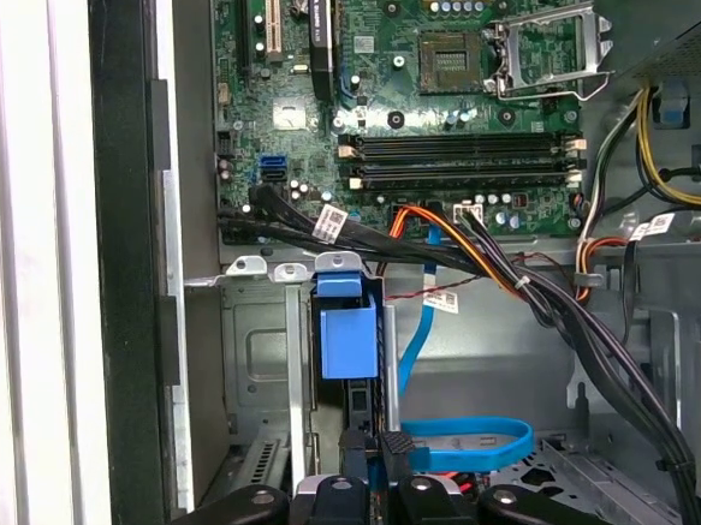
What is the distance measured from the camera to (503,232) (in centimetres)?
32.5

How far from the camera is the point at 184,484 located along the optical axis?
0.168 meters

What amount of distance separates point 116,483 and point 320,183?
215 millimetres

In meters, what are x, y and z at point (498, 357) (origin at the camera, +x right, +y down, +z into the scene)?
(0.107, 0.069, 0.344)

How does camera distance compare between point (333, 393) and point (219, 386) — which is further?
point (219, 386)

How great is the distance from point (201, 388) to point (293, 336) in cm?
10.9

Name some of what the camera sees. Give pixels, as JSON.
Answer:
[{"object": "blue flat cable", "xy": [471, 460]}]

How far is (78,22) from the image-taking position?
6.37 inches

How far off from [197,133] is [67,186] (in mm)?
120

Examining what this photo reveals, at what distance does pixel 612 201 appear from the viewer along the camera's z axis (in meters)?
0.336

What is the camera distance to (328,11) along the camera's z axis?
253mm

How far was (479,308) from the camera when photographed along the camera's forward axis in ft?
1.128

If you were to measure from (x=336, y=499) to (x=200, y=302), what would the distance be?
0.622ft

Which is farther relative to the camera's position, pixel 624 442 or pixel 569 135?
pixel 569 135

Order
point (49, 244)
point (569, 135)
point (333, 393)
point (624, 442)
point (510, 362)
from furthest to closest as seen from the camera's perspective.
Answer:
point (510, 362)
point (569, 135)
point (624, 442)
point (333, 393)
point (49, 244)

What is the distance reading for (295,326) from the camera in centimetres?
18.3

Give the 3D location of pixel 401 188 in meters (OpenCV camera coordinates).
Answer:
(0.033, -0.049, 0.313)

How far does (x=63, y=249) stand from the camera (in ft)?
0.532
